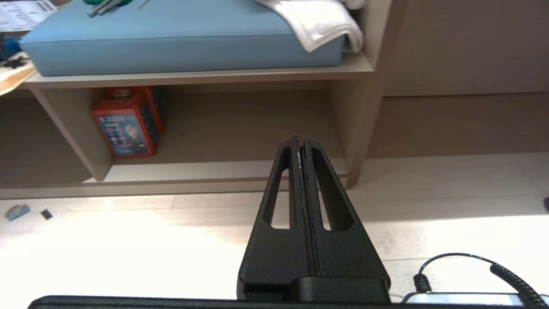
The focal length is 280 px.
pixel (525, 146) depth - 1048 mm.
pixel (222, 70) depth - 650 mm.
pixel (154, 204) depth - 895 mm.
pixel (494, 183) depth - 935 mm.
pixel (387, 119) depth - 1177 mm.
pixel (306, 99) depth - 1155 mm.
